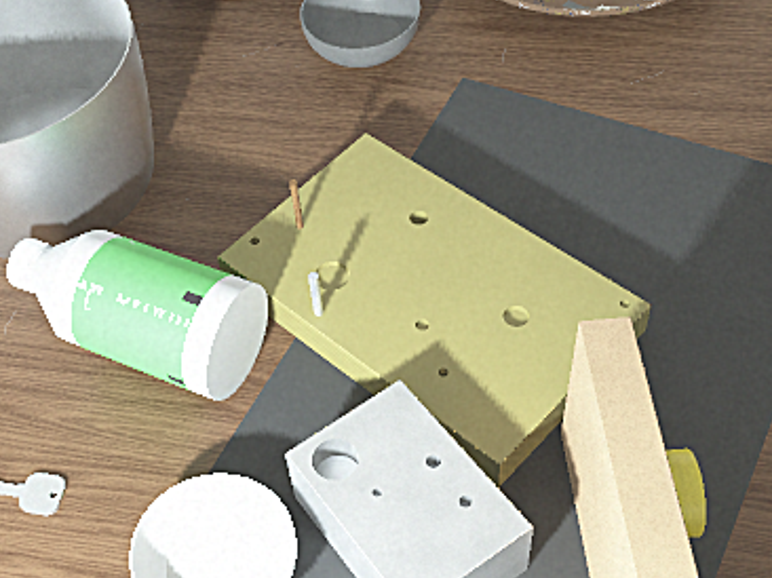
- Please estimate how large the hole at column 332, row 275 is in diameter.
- 21 mm
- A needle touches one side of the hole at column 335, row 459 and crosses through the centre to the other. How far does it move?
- 23 mm
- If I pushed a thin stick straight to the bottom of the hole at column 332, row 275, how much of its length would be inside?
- 4 mm
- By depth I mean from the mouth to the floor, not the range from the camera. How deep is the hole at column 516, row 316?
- 4 mm
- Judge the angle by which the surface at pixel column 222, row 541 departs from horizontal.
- 0°
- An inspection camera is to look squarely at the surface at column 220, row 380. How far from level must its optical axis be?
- 0°
